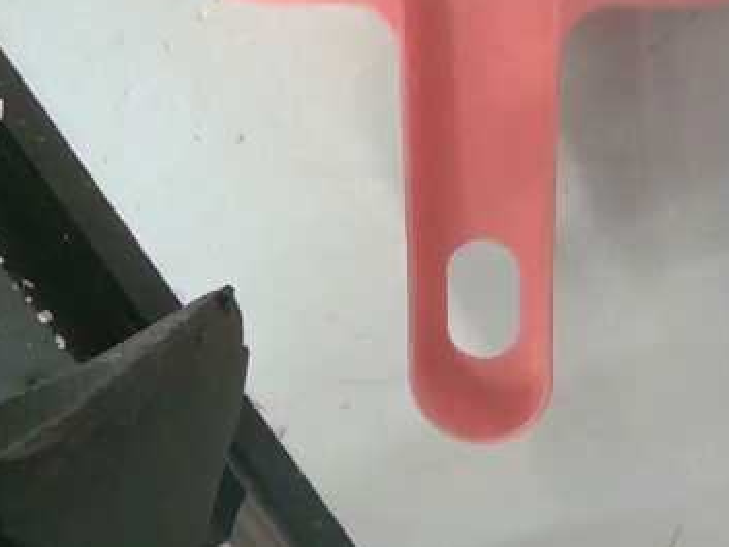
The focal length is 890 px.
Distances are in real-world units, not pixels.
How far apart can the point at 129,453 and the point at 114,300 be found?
0.126m

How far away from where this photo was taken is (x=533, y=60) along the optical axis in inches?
5.86

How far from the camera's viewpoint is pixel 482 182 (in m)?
0.158

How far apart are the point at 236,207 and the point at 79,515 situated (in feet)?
0.377

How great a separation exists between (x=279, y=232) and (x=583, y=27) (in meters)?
0.082

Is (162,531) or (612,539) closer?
(162,531)

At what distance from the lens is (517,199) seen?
6.24 inches

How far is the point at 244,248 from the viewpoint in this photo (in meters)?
0.211

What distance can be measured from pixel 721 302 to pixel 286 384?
107 mm

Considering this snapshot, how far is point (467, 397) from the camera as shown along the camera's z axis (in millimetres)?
162

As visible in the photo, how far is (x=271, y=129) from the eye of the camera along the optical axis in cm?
19.5

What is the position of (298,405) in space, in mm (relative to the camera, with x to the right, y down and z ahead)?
(-15, 33, 231)

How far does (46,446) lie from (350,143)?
114 mm

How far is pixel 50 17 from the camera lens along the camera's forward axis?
0.631 feet

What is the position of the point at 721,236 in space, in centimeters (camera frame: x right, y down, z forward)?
(7.9, -0.8, 18.7)

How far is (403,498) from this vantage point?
0.240 meters

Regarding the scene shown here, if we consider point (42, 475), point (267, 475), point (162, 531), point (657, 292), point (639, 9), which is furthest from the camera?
point (267, 475)

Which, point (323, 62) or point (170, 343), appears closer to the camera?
point (170, 343)

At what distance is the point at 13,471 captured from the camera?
0.086 meters

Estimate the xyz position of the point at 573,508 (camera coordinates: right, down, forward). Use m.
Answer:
(0.055, 0.062, 0.232)

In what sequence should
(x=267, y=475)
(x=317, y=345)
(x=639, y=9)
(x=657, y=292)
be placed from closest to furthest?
(x=639, y=9) → (x=657, y=292) → (x=317, y=345) → (x=267, y=475)

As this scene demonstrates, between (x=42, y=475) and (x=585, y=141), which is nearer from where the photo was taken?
(x=42, y=475)

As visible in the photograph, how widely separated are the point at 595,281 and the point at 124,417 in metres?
0.122
